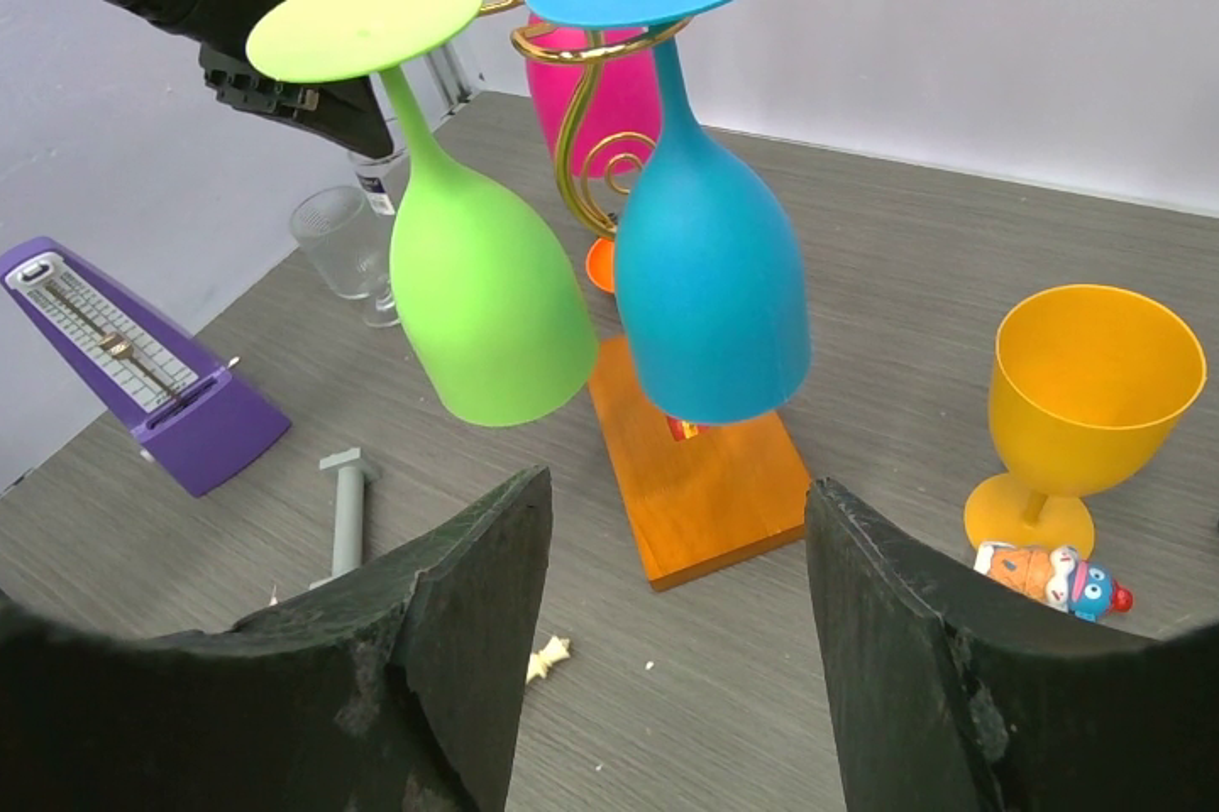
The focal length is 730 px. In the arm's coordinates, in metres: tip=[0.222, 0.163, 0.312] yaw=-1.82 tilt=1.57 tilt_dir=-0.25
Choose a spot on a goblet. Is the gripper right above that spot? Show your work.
Goblet: at (1097, 371)
Spot straight below the gripper: (789, 804)
Offset right in the picture: about 0.180 m
Offset up in the picture: about 0.166 m
Picture right, in the arm's axes = (cos(yaw), sin(yaw)) = (cos(-1.82), sin(-1.82)) = (-0.247, -0.969)
Picture up, in the arm's axes = (-sin(yaw), cos(yaw)) = (0.969, -0.247)
Move = offset right * picture right + offset up * picture up = 0.180 * (-0.247, -0.969) + 0.166 * (0.969, -0.247) = (0.116, -0.215) m
Goal = tip + move = (0.222, 0.163) + (0.116, -0.215) = (0.338, -0.052) m
Distance to move = sqrt(0.116^2 + (-0.215)^2) = 0.244 m
Lined up (within 0.02 m)? 0.244 >= 0.02, so no
